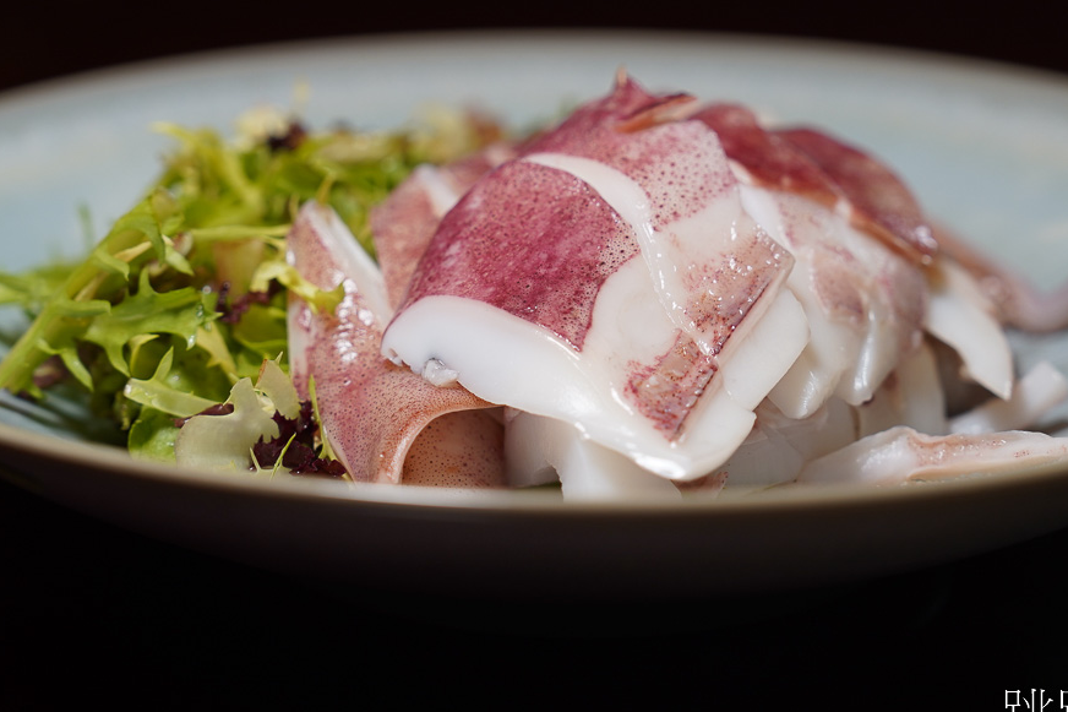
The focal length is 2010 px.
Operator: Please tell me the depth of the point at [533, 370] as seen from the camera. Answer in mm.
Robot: Estimated at 286 millimetres.
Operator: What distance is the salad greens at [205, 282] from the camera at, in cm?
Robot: Maybe 34.9 centimetres.
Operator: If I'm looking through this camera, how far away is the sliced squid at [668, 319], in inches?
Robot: Maybe 11.5 inches.
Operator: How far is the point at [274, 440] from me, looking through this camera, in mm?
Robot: About 311 millimetres.
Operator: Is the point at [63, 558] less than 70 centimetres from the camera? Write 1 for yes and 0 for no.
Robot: 1
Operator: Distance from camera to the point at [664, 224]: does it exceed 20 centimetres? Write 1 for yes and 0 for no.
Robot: 1
